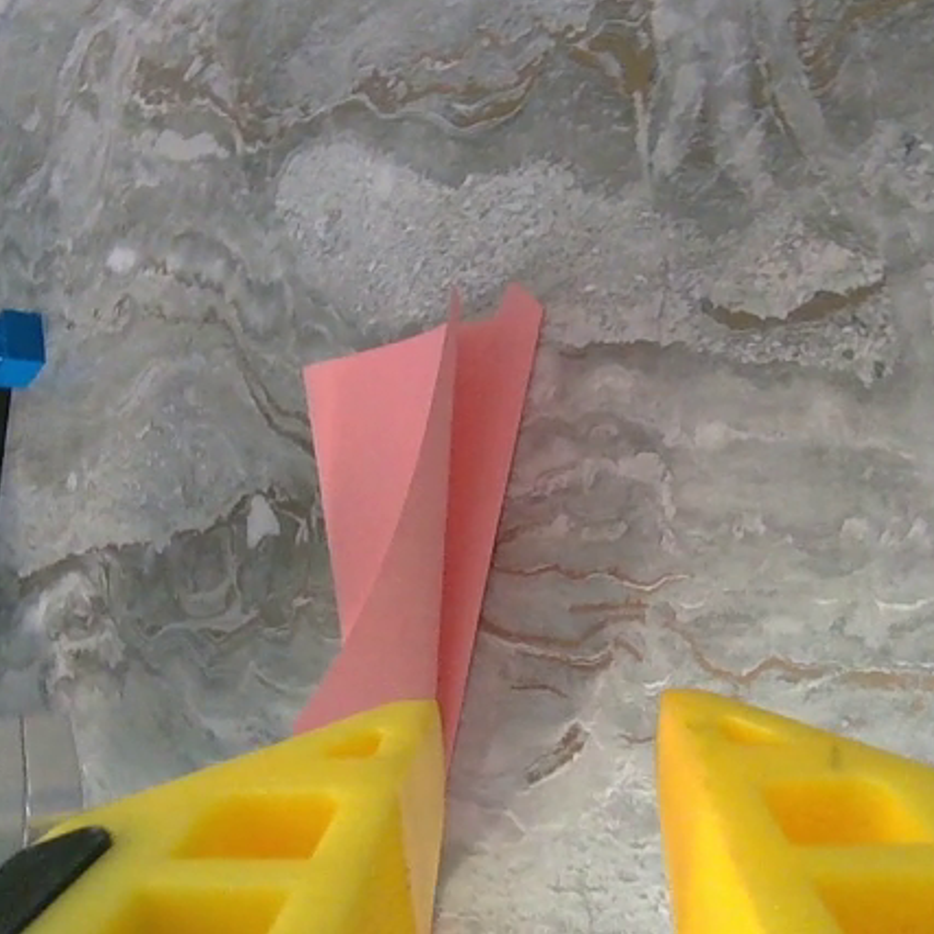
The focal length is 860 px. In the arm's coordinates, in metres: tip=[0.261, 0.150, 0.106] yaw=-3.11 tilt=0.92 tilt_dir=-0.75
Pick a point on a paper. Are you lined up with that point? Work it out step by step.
Paper: pixel (414, 418)
Spot straight below the gripper: (883, 653)
Offset right in the image: about -0.130 m
Offset up in the image: about 0.060 m
Image right, in the arm's axes = (cos(yaw), sin(yaw)) = (cos(-3.11), sin(-3.11)) = (-1.000, -0.032)
Image up, in the arm's axes = (-sin(yaw), cos(yaw)) = (0.032, -1.000)
Move = offset right * image right + offset up * image up = -0.130 * (-1.000, -0.032) + 0.060 * (0.032, -1.000) = (0.132, -0.056) m
Goal = tip + move = (0.261, 0.150) + (0.132, -0.056) = (0.393, 0.094) m
Distance to move = sqrt(0.132^2 + (-0.056)^2) = 0.143 m
Lined up (within 0.02 m)? 0.143 >= 0.02, so no
